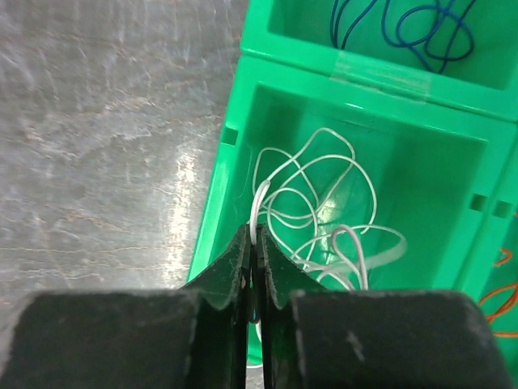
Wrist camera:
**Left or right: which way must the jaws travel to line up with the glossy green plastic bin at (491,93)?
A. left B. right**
B

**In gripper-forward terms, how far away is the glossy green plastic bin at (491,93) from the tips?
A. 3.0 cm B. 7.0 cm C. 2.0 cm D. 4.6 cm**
A

